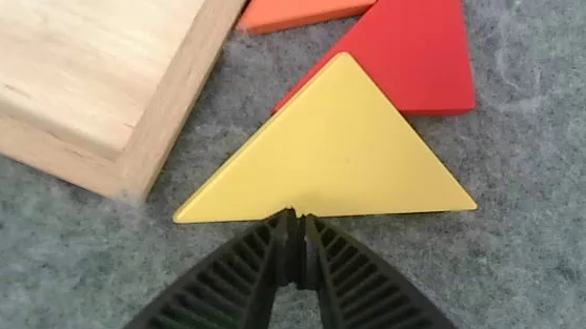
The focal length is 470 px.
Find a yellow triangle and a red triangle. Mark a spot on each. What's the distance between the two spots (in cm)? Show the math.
Yellow triangle: pixel (337, 155), depth ≈ 14.3 cm
Red triangle: pixel (409, 40), depth ≈ 16.0 cm
Difference across the image ≈ 4.6 cm
Depth difference = 16.0 - 14.3 = 1.7 cm
Distance = √(difference across the image² + depth difference²) = √(4.6² + 1.7²) = 4.9 cm
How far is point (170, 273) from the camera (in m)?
0.137
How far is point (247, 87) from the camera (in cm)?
15.2
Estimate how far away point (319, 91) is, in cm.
14.1
